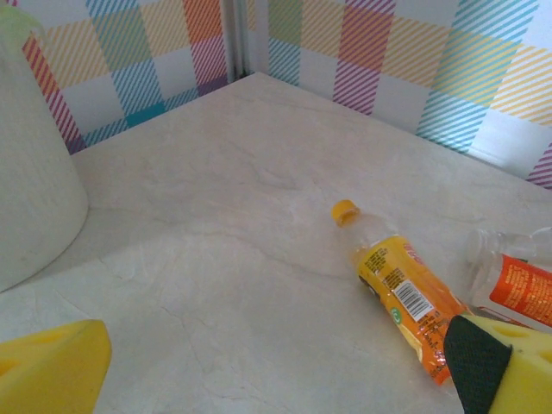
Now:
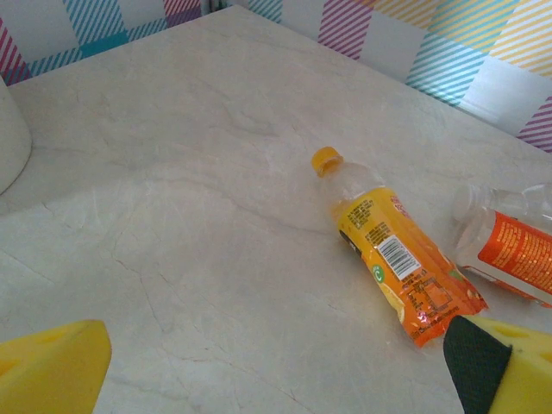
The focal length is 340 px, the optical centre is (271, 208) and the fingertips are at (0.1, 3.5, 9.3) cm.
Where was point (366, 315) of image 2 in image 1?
[387, 355]
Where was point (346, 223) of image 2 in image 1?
[364, 270]
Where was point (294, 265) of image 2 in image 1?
[319, 309]
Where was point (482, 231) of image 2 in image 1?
[492, 274]
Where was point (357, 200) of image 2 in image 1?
[373, 248]
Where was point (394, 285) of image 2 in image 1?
[411, 326]
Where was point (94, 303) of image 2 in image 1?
[143, 346]
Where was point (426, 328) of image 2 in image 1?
[442, 366]
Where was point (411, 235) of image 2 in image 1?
[424, 279]
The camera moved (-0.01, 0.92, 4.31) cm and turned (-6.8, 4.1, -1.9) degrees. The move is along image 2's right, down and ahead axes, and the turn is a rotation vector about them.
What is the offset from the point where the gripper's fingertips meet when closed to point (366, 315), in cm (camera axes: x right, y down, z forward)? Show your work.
Match in image 1: (387, 355)
Lens distortion: small, but the parallax is too slight for a reliable depth
Estimated depth ≈ 29.0 cm
Right of the camera = (x - centre x) * depth / focal length = (366 - 271) * 29.0 / 340 = 8.1 cm
Down from the camera = (y - centre y) * depth / focal length = (315 - 208) * 29.0 / 340 = 9.1 cm
Offset = (right, down, depth) - fingertips = (8.1, 9.1, 29.0) - (0.1, 3.5, 9.3) = (8.0, 5.6, 19.7) cm
If I closed now, would that point be between the fingertips? no
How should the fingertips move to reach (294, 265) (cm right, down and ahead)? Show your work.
Match in image 1: (319, 309)
Lens distortion: small
Without the rotation = (319, 309) rotated by (6.8, -4.1, 1.9) degrees = (291, 267)
Shift in x = 291 - 294 = -3 px, too small to triangulate
Estimated depth ≈ 31.6 cm
Right of the camera = (x - centre x) * depth / focal length = (294 - 271) * 31.6 / 340 = 2.1 cm
Down from the camera = (y - centre y) * depth / focal length = (265 - 208) * 31.6 / 340 = 5.3 cm
Offset = (right, down, depth) - fingertips = (2.1, 5.3, 31.6) - (0.1, 3.5, 9.3) = (2.0, 1.8, 22.3) cm
If I closed now, would that point be between the fingertips? no
